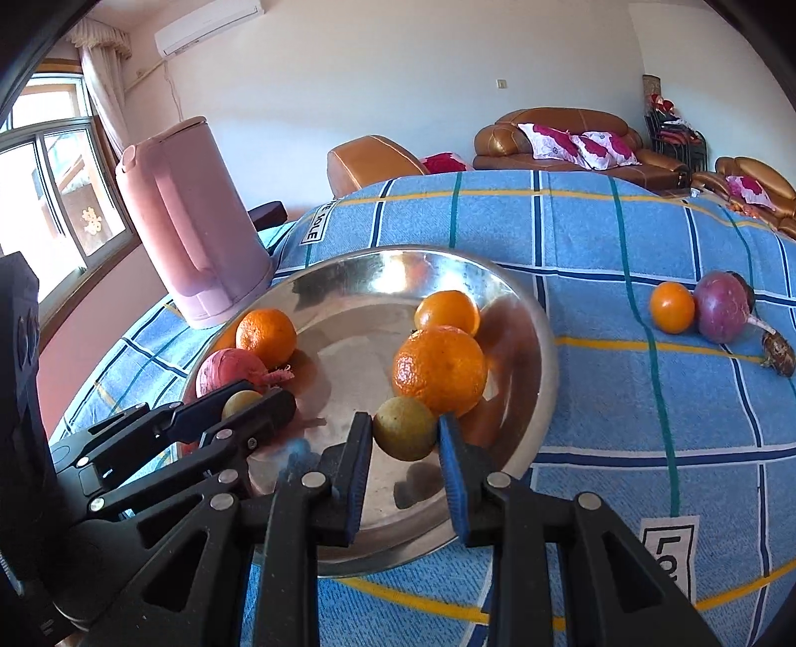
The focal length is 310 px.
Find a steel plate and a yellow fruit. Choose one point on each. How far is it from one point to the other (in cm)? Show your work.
Steel plate: at (349, 306), depth ~ 25.2 cm
Yellow fruit: at (404, 425), depth ~ 11.2 cm
Offset across the image ~ 7.6 cm
Depth offset = 25.2 - 11.2 = 14.0 cm
Distance = sqrt(offset across the image**2 + depth offset**2) = sqrt(7.6**2 + 14.0**2) = 15.9 cm
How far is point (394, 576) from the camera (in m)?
0.101
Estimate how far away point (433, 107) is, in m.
1.878
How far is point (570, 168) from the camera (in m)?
1.538
